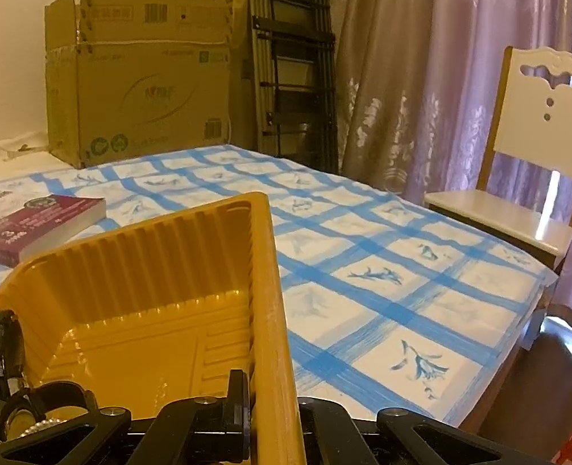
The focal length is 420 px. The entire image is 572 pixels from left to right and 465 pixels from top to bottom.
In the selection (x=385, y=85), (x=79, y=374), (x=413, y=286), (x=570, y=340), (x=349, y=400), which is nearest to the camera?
(x=79, y=374)

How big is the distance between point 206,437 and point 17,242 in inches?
17.01

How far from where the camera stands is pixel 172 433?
0.07m

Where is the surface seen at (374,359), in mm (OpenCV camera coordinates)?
(71, 98, 317)

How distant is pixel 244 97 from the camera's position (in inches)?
59.24

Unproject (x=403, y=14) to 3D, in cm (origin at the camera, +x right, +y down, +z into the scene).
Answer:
(46.9, -86.0, 147.1)

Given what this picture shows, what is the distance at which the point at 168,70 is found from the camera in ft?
2.90

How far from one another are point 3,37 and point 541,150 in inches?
65.32

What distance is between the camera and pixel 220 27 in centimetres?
93.7

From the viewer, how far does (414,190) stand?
5.216ft

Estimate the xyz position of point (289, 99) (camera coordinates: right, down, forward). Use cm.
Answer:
(1.8, -53.5, 166.1)

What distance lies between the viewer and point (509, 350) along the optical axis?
1.113 ft

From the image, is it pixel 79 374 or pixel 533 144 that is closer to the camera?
pixel 79 374

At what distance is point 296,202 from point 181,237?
39.3 cm

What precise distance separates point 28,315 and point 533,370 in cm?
138.2

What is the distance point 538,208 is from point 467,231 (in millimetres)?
861

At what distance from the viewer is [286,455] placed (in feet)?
0.27

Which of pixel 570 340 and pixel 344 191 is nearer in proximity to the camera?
pixel 344 191

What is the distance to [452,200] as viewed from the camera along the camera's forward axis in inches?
43.19

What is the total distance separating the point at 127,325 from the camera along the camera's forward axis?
30.1 cm

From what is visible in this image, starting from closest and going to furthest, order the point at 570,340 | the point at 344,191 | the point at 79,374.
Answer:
the point at 79,374 → the point at 344,191 → the point at 570,340

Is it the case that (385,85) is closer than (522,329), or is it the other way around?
(522,329)

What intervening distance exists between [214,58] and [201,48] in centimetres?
4.5
